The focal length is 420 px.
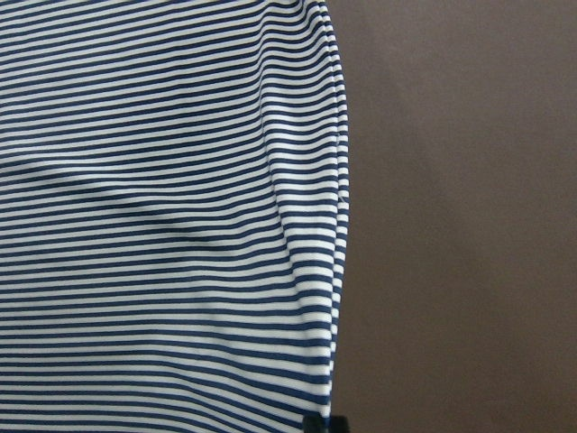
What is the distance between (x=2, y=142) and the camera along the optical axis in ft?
0.82

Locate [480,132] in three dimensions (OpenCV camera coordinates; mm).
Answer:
(106, -46, 233)

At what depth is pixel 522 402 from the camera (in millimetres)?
222

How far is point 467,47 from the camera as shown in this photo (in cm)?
23.6

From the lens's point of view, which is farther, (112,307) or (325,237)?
(112,307)

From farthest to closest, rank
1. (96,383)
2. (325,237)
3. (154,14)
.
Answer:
(154,14) → (96,383) → (325,237)

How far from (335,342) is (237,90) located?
15.7cm

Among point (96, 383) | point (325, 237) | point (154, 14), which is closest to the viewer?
point (325, 237)

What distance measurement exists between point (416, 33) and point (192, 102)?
136 millimetres

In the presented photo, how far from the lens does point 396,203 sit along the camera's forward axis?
23.9 centimetres

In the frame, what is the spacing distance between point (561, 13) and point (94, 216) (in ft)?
0.93

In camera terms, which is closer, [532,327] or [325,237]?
[325,237]

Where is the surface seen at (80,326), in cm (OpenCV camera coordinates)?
(-11.3, 6.0, 22.6)

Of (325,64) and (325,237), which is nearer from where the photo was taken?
(325,237)

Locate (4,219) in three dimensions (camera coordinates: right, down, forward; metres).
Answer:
(-0.169, 0.003, 0.247)

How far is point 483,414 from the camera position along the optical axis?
22.5 centimetres

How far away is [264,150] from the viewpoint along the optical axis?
0.23 metres

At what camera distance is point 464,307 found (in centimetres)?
23.0

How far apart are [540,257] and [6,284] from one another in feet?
0.98

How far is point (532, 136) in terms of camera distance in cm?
22.8

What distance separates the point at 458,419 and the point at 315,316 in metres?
0.12

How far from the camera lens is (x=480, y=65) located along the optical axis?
0.769ft

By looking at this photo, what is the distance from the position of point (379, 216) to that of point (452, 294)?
0.193 feet
